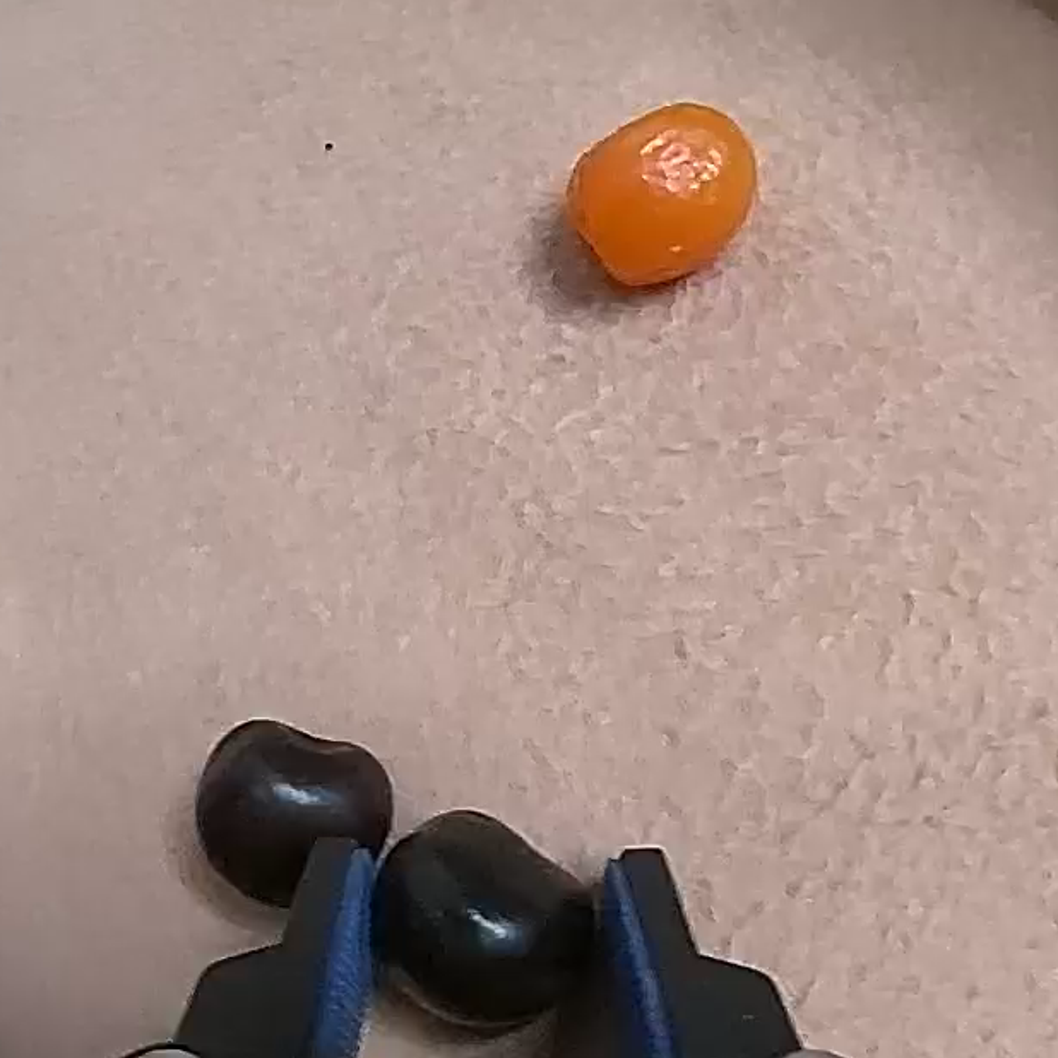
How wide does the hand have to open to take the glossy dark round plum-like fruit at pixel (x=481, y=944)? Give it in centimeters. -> I'd estimate 2.7 cm.
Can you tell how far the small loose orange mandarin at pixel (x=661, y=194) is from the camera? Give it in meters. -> The small loose orange mandarin at pixel (x=661, y=194) sits about 0.133 m away.
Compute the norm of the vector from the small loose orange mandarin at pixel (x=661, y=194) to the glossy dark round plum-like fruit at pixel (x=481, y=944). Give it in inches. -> roughly 3.8 in
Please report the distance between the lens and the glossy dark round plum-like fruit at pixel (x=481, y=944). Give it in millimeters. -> I'd say 111 mm.
